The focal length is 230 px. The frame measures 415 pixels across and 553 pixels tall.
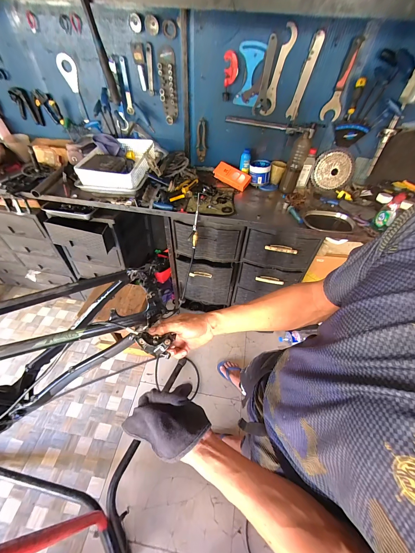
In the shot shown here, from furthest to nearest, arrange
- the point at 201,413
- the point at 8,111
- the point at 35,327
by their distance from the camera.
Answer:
the point at 35,327 → the point at 8,111 → the point at 201,413

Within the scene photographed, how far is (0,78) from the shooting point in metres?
1.01

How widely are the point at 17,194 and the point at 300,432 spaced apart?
130.3 centimetres

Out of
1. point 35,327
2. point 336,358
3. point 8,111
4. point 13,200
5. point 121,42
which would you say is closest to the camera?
point 336,358

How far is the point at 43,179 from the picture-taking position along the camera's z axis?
1049mm

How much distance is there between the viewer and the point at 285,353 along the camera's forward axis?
46.3cm

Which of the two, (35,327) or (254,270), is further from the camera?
(35,327)

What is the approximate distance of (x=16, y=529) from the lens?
924mm

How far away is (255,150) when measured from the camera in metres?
1.12

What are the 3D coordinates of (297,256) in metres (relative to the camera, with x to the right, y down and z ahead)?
(0.412, -0.092, 1.032)

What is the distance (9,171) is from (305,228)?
147.1 cm

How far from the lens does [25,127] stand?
3.813 ft

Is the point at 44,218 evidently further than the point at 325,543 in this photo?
Yes

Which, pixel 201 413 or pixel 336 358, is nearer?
pixel 336 358

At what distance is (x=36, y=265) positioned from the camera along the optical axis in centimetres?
139.4

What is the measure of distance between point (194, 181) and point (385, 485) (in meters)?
1.13

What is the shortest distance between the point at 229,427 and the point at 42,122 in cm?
181.6

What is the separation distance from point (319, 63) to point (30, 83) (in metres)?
1.23

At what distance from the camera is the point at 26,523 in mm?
932

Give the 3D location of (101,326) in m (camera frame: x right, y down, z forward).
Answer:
(-0.204, 0.097, 0.437)

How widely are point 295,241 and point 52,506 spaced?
1.52 m

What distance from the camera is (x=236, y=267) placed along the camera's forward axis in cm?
114.7

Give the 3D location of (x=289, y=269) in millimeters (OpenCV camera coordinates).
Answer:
(391, -34, 1083)
